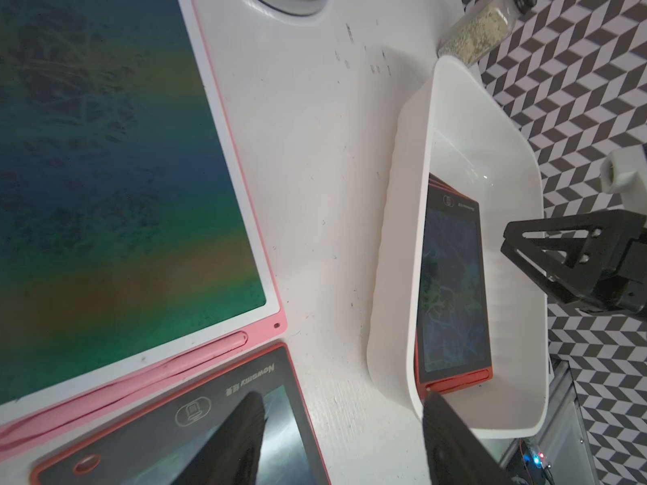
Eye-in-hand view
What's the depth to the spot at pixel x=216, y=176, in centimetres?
I'd say 20.7 centimetres.
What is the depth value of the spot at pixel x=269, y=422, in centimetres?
Roughly 19.5 centimetres from the viewpoint.
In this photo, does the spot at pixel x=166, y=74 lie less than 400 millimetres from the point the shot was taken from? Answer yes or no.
yes
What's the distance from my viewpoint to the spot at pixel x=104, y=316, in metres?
Its depth is about 0.157 metres.
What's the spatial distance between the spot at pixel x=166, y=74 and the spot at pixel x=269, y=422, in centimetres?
Around 24.8 centimetres.
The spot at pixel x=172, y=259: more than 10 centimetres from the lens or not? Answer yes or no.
yes
